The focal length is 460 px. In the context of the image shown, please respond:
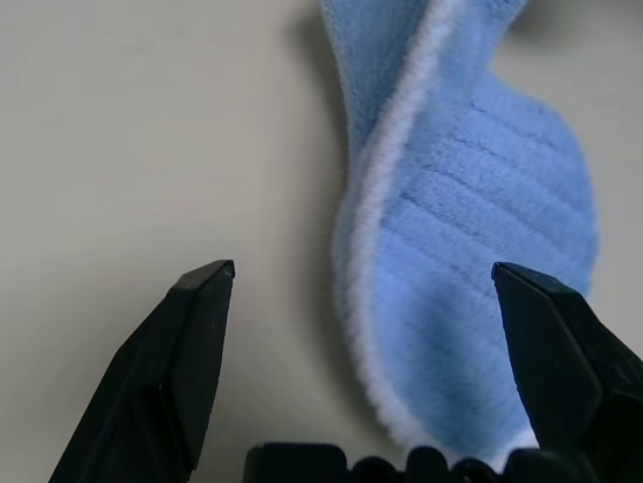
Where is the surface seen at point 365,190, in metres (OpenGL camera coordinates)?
(0.013, 0.015, -0.136)

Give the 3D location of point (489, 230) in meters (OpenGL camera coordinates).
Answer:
(0.057, 0.004, -0.156)

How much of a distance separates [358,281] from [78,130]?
0.443 ft

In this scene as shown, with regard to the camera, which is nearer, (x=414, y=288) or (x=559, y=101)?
(x=414, y=288)

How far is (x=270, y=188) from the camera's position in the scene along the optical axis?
7.15 inches

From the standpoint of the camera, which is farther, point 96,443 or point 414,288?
point 414,288

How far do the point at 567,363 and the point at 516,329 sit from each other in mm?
22

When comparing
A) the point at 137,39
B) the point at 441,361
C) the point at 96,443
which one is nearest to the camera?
the point at 96,443

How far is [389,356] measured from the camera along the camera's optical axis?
139 mm

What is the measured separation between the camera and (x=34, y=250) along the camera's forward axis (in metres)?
0.156

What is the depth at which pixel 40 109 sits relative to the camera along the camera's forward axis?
18.6cm

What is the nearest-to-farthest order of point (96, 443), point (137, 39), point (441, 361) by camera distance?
point (96, 443) < point (441, 361) < point (137, 39)

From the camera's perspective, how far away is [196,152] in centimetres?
18.6

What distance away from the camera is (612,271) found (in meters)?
0.186

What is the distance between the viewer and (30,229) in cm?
16.0

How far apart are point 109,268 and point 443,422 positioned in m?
0.120

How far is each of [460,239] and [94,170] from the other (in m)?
0.140

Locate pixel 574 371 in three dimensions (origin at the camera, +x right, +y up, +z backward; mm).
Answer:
(43, -22, -77)

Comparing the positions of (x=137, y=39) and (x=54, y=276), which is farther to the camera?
(x=137, y=39)

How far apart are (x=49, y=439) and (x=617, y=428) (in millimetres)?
139

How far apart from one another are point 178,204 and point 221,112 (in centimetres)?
5.1

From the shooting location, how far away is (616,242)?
193 mm

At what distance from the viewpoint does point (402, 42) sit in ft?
0.472
